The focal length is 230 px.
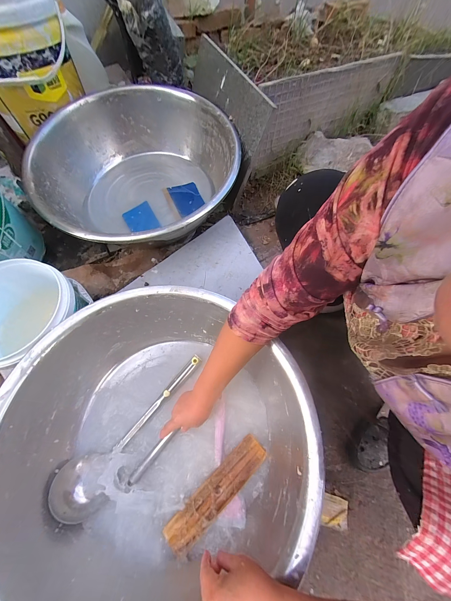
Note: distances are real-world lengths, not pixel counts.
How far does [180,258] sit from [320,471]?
0.617 m

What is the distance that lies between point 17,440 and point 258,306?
19.46 inches

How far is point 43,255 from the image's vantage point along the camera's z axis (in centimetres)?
73.3

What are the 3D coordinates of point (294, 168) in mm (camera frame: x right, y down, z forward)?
(242, -462, 799)

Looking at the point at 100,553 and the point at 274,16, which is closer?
the point at 100,553

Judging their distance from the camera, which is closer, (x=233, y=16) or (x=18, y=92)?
(x=18, y=92)

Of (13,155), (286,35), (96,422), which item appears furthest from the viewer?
(286,35)

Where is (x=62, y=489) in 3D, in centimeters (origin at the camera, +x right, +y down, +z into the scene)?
(-30.2, 35.2, 42.4)

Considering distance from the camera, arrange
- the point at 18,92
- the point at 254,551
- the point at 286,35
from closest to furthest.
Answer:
the point at 254,551, the point at 18,92, the point at 286,35

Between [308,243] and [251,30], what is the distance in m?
1.495

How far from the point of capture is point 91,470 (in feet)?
1.565

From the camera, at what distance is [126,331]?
555 mm

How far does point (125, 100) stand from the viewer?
2.662ft

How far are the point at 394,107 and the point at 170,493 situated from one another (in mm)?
1356

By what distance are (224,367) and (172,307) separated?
213mm

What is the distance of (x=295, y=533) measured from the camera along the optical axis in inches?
13.40

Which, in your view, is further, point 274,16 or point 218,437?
point 274,16

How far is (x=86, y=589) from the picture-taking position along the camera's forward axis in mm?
361

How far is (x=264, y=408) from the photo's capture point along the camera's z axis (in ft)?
1.737

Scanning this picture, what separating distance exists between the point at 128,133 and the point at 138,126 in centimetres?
4.7

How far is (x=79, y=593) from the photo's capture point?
354 millimetres

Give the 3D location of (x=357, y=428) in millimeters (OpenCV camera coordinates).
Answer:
(311, 302, 536)

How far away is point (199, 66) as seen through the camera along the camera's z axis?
81.0cm
